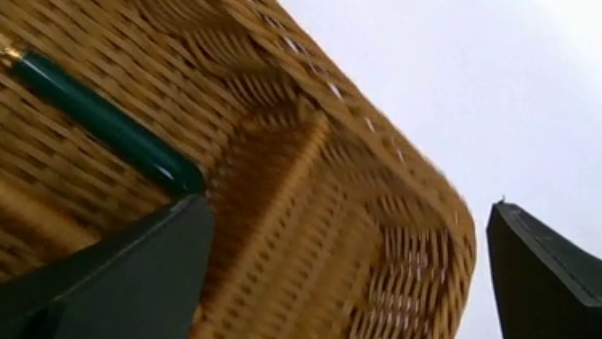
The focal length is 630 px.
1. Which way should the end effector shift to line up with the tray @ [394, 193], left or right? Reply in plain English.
Right for the tray @ [394, 193].
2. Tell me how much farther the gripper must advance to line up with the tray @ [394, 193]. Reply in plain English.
About 91 millimetres, forward only.
